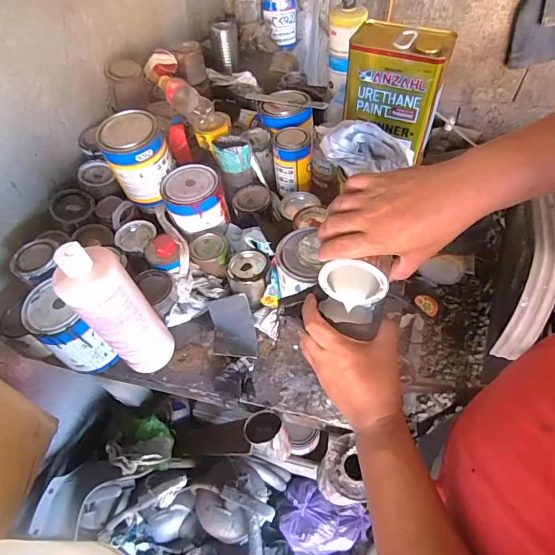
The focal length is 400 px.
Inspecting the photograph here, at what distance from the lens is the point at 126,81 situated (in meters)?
0.80

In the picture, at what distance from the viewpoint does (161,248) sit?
2.203 ft

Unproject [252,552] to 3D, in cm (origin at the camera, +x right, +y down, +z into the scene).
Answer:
(-5.0, 54.6, 80.3)

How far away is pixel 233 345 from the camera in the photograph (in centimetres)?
64.6

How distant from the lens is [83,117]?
0.80 meters

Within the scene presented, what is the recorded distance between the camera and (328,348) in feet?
1.42

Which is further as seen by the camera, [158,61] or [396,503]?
[158,61]

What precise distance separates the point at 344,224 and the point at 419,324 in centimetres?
127.9

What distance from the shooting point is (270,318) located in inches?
25.68

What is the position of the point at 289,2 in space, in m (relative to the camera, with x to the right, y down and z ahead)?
(0.035, -0.820, 1.205)

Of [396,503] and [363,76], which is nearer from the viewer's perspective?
[396,503]

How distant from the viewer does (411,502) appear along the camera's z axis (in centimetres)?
34.5

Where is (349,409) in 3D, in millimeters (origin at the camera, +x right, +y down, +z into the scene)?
(75, 138, 424)

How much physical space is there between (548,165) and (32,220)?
29.99 inches

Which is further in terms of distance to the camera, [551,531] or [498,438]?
[498,438]

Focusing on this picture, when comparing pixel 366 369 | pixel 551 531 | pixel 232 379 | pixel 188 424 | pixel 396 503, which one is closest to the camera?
pixel 551 531

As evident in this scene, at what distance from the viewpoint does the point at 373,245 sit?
39.3 centimetres

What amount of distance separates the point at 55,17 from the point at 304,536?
1229mm

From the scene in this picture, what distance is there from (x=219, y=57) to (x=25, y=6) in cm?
61.4

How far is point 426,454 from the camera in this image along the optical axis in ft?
2.43

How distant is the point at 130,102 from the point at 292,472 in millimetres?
998

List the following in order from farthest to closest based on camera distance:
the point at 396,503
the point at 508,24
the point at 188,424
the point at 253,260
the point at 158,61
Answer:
the point at 508,24, the point at 188,424, the point at 158,61, the point at 253,260, the point at 396,503

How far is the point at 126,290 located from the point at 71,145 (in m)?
0.45
